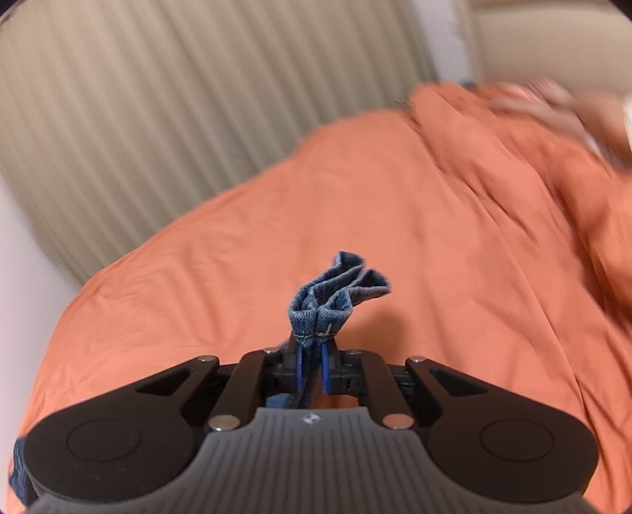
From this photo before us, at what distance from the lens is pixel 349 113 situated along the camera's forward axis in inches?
49.21

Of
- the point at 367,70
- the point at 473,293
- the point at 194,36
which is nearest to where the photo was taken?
the point at 473,293

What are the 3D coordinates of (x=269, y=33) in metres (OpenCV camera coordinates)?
(-0.215, -1.012, 0.968)

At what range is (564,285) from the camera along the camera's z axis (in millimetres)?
229

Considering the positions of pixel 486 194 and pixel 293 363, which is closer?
pixel 293 363

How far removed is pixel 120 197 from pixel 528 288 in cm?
177.1

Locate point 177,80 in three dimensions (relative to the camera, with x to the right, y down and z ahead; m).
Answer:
(-0.680, -0.898, 1.089)

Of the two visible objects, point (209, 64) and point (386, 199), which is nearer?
point (386, 199)

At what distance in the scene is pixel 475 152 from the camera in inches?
16.48

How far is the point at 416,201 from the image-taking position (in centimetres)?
46.2

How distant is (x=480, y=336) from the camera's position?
0.267 metres

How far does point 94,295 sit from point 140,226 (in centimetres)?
73.6

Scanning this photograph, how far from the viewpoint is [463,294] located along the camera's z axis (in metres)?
0.313

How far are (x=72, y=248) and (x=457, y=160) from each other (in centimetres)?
207.9

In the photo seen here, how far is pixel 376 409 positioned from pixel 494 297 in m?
0.284

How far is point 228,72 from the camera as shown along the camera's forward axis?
40.95 inches

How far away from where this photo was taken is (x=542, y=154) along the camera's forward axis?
30.4cm
